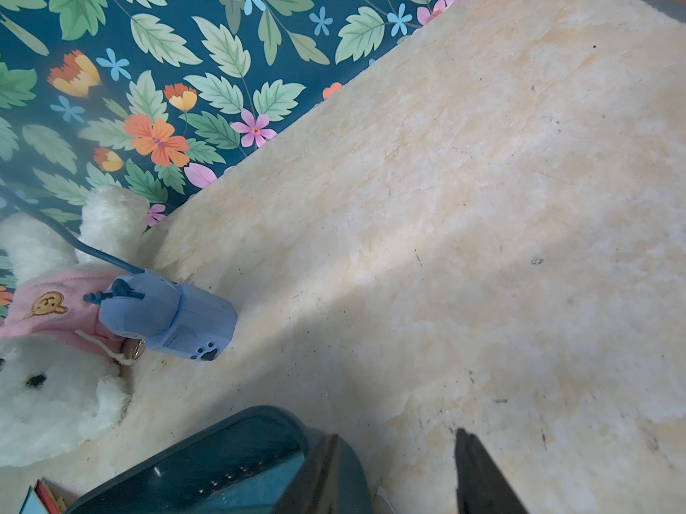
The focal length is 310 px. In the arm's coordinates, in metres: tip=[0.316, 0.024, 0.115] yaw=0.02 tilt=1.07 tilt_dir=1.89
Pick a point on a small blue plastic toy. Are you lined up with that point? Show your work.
Small blue plastic toy: at (167, 314)
Spot straight below the gripper: (478, 462)
Offset right in the image: about -0.234 m
Offset up in the image: about 0.101 m
Image right, in the arm's axes = (cos(yaw), sin(yaw)) = (cos(0.02), sin(0.02)) = (1.000, 0.020)
Image up, in the arm's axes = (-sin(yaw), cos(yaw)) = (-0.020, 1.000)
Move = offset right * image right + offset up * image up = -0.234 * (1.000, 0.020) + 0.101 * (-0.020, 1.000) = (-0.236, 0.096) m
Target = tip + move = (0.316, 0.024) + (-0.236, 0.096) = (0.080, 0.120) m
Length of the move = sqrt((-0.236)^2 + 0.096^2) = 0.255 m
Lined up (within 0.02 m)? 0.255 >= 0.02, so no
